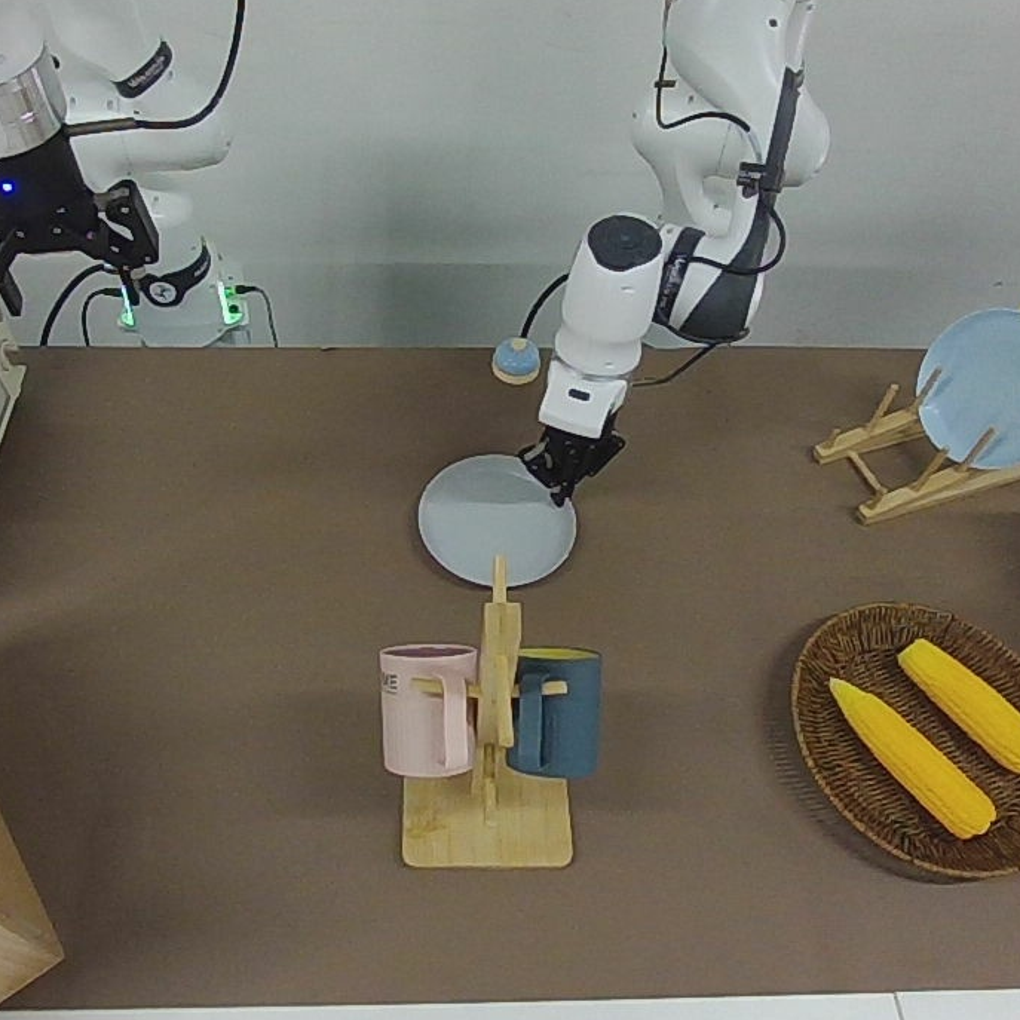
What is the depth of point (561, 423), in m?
0.900
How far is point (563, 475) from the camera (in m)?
1.037
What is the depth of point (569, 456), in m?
1.010
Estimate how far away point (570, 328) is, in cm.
88.4
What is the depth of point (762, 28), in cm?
82.4
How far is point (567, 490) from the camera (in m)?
1.076
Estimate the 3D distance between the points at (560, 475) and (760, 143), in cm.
39.4
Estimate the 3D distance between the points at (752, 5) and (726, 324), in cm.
28.1
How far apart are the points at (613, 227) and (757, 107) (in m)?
0.174
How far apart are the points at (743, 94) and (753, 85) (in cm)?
1.1
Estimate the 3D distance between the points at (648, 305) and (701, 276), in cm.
7.4
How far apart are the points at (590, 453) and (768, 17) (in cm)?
45.1
